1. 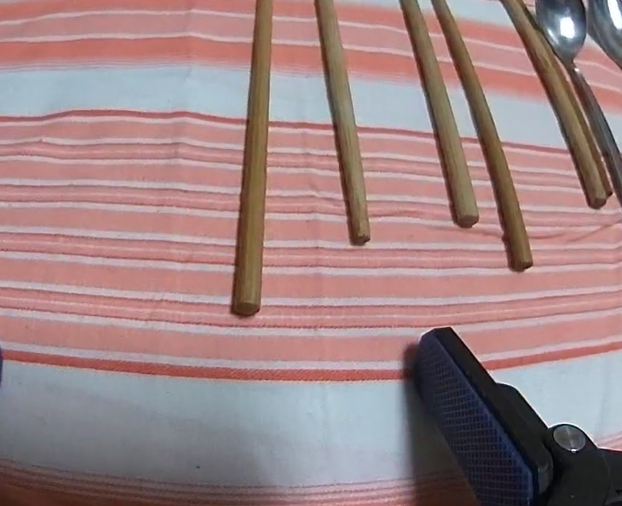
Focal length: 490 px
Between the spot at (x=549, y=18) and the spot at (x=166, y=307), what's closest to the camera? Pretty sure it's the spot at (x=166, y=307).
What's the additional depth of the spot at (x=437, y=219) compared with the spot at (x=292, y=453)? The spot at (x=437, y=219) is farther by 4.1 cm.
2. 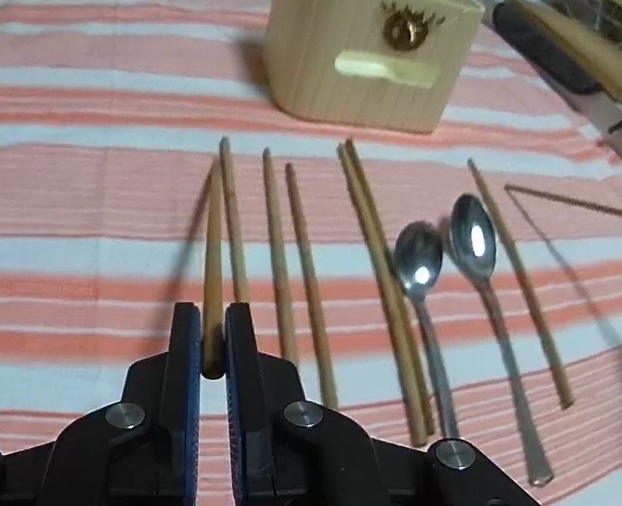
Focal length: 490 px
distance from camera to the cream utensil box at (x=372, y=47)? Estimated at 35.3 cm.
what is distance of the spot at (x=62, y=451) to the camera The camera is 6.4 cm from the spot at (x=62, y=451).
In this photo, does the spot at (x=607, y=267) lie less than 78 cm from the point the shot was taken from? yes
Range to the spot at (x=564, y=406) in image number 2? Around 26.5 cm.
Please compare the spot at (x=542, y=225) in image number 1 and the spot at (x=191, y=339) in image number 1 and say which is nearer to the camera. The spot at (x=191, y=339) in image number 1 sits closer.
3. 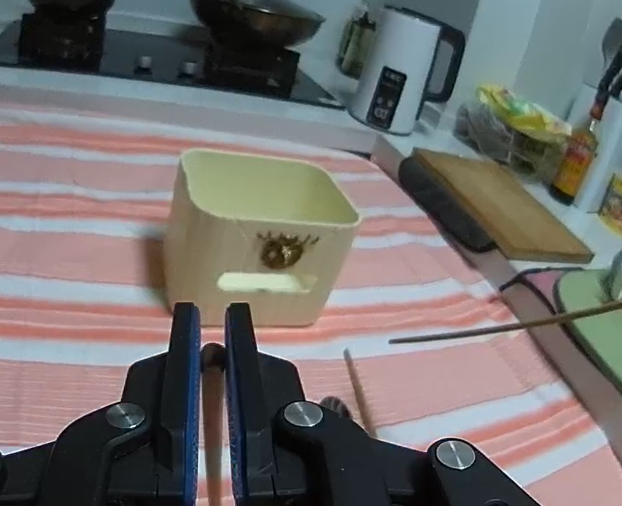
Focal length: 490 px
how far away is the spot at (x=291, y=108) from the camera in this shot 90.9 cm, roughly.
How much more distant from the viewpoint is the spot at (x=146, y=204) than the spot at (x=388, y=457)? The spot at (x=146, y=204) is farther by 50.1 cm.
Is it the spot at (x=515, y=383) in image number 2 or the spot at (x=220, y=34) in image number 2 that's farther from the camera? It's the spot at (x=220, y=34) in image number 2.
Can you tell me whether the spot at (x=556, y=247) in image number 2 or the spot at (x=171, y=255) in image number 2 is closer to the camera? It's the spot at (x=171, y=255) in image number 2.
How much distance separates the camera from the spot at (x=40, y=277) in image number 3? Its depth is about 42.2 cm.
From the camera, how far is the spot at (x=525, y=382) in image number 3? Its depth is about 52.2 cm.
